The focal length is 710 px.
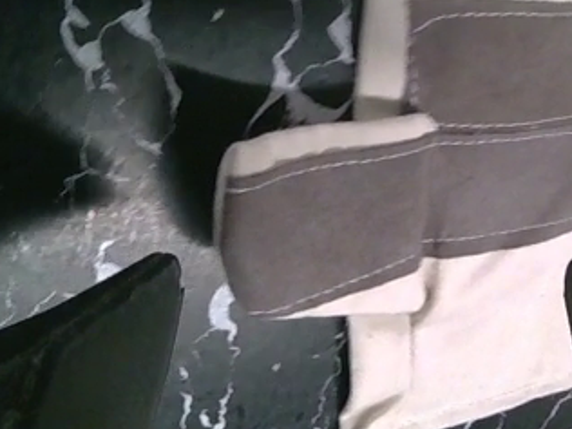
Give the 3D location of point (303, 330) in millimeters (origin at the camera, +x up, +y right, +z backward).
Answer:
(-34, 6, -215)

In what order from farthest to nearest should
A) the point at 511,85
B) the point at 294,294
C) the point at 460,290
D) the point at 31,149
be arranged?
1. the point at 460,290
2. the point at 511,85
3. the point at 294,294
4. the point at 31,149

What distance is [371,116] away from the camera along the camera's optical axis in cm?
18.9

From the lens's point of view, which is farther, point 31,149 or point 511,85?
point 511,85

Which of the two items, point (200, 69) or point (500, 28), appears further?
point (500, 28)

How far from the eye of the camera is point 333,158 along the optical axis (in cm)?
17.2

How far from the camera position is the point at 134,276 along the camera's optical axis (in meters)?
0.132

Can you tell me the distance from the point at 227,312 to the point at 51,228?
5.4 centimetres

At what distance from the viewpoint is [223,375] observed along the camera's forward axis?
207 millimetres

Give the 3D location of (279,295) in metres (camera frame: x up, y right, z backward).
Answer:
(-0.019, -0.001, -0.172)

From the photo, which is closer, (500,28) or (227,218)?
(227,218)

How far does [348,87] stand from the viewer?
0.184 metres

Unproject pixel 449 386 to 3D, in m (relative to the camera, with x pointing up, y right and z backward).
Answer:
(-0.062, 0.059, -0.254)

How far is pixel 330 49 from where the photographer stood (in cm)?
17.7

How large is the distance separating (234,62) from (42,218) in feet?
0.179

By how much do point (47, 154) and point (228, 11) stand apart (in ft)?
0.163

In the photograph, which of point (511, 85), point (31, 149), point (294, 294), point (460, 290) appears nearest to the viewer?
point (31, 149)

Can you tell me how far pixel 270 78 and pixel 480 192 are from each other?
2.88 inches

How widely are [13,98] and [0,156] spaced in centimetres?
1.2

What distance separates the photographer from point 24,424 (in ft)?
0.296

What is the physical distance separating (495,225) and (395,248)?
41 millimetres

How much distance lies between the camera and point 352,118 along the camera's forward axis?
189 millimetres

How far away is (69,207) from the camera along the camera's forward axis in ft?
0.536
